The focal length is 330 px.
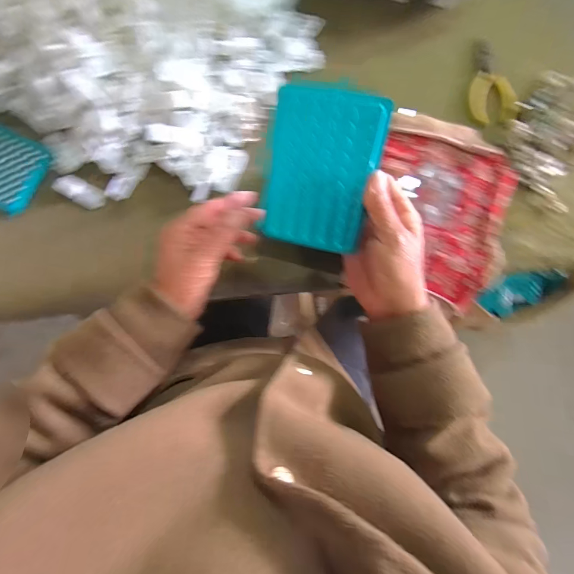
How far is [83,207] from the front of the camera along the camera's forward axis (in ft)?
1.383

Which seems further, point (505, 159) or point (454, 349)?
point (505, 159)

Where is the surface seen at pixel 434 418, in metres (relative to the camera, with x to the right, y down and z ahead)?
(0.125, 0.111, 0.280)

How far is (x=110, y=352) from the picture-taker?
28.3 centimetres

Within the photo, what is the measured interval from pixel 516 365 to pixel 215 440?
1369 millimetres

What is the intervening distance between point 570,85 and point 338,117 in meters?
0.385

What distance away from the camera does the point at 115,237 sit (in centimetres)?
43.0

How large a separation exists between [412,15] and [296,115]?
1.092 ft

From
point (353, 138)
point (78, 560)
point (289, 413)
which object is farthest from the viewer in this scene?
point (353, 138)

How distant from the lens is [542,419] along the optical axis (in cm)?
120.9

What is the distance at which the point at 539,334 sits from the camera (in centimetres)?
111.9

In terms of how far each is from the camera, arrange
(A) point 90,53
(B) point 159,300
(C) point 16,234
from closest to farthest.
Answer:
(B) point 159,300
(A) point 90,53
(C) point 16,234

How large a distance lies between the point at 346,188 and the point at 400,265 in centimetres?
8.0

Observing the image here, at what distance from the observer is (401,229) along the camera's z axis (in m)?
0.273

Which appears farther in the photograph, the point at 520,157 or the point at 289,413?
the point at 520,157

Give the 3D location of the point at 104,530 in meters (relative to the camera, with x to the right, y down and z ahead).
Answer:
(-0.091, 0.122, 0.166)

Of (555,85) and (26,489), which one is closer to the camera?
(26,489)

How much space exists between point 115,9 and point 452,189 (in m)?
0.457

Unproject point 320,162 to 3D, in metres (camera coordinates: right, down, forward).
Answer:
(0.029, -0.107, 0.284)

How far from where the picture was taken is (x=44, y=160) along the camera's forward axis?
0.414 metres

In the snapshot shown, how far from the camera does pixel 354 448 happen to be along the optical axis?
218mm

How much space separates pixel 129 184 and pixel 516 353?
52.72 inches

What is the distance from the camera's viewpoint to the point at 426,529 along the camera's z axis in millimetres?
190
